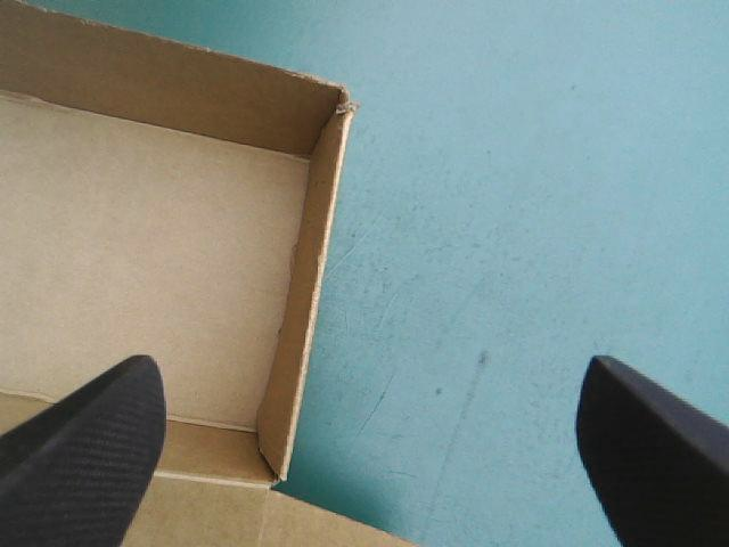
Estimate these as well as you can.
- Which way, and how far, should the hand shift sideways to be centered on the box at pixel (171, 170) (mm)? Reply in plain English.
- 125 millimeters to the left to line up with the box at pixel (171, 170).
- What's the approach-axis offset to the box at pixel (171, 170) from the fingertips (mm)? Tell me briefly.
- The box at pixel (171, 170): 252 millimeters.
